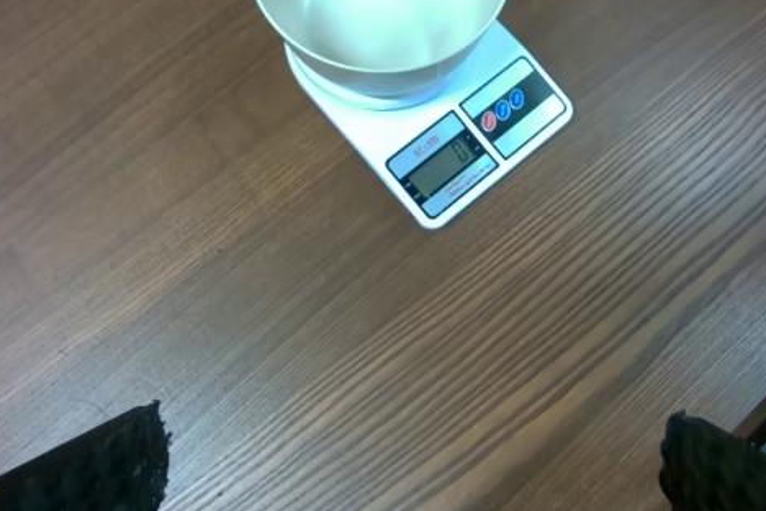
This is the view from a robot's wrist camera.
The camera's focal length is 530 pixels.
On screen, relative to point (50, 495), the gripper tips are higher.
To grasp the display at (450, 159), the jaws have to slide right.
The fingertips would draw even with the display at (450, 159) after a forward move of 31cm.
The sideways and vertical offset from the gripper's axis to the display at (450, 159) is 2cm to the right and 4cm down.
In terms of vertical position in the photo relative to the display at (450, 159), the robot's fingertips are further down.
